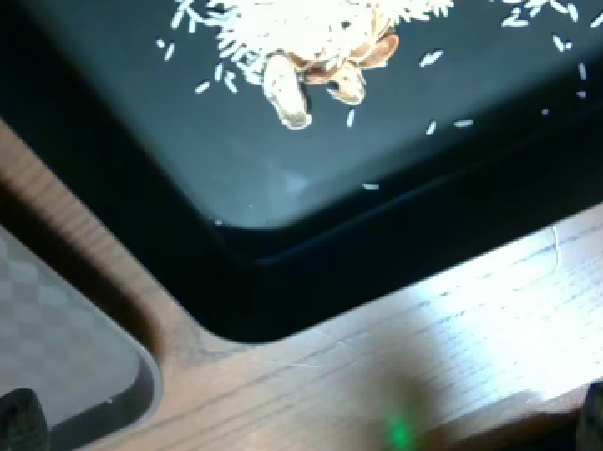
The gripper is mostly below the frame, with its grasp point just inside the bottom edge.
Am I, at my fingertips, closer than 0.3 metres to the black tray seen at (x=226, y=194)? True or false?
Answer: True.
